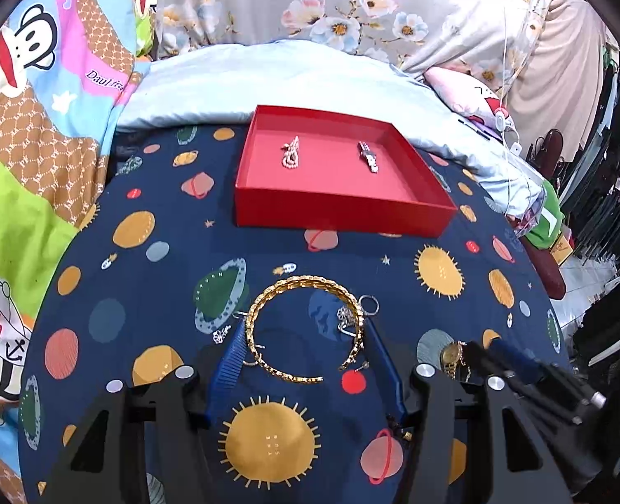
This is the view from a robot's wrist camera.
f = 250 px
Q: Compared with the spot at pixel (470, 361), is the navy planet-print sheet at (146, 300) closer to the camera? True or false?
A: false
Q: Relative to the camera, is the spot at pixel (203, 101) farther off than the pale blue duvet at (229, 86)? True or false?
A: false
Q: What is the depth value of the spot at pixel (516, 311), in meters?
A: In this image, the depth of the spot at pixel (516, 311) is roughly 0.241 meters.
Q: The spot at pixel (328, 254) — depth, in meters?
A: The camera sees the spot at pixel (328, 254) at a depth of 0.245 meters.
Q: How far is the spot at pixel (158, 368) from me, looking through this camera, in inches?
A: The spot at pixel (158, 368) is at a depth of 5.9 inches.
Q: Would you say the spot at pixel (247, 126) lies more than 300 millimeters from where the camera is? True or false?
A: true
